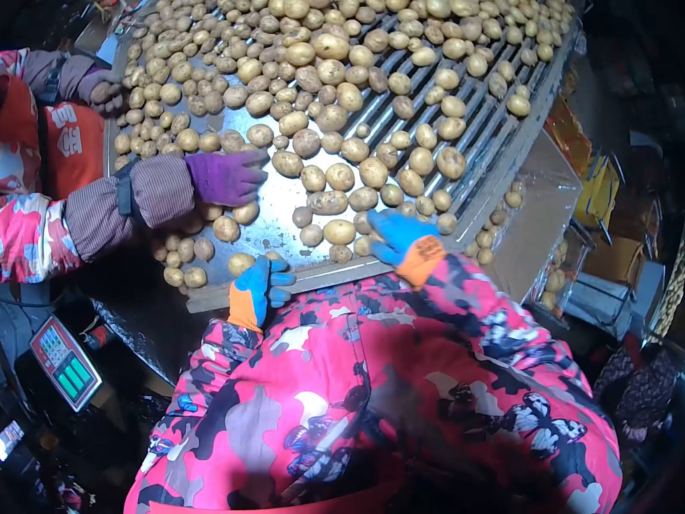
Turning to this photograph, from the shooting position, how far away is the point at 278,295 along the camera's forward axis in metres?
0.438

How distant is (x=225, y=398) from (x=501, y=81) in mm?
685

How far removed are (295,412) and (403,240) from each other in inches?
11.97

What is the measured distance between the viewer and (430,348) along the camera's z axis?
211 mm

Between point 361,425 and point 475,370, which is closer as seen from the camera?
point 361,425

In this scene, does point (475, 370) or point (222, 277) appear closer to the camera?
point (475, 370)

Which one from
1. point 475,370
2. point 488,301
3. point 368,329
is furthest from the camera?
point 488,301

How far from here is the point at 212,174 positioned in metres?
0.367

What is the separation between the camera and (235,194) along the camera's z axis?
0.405 metres

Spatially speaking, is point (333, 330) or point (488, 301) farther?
point (488, 301)

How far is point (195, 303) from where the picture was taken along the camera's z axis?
1.534 feet

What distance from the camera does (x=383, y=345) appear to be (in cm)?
20.4

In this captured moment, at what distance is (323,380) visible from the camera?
0.186 meters

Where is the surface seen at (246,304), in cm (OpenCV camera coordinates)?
(-14.9, 7.5, 39.1)

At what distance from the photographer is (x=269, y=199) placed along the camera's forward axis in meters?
0.487

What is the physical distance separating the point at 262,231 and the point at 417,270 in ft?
0.976

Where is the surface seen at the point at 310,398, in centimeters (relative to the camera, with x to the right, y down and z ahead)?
(-2.2, 10.3, 17.1)

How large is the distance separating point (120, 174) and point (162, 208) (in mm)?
115

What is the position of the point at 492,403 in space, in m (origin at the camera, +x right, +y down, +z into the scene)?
(0.112, 0.108, 0.150)

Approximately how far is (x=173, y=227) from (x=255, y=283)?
0.802ft

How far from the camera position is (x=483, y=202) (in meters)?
0.448

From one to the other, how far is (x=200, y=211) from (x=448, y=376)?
1.588 feet

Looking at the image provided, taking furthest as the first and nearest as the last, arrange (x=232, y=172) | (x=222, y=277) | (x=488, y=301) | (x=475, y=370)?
(x=222, y=277)
(x=232, y=172)
(x=488, y=301)
(x=475, y=370)
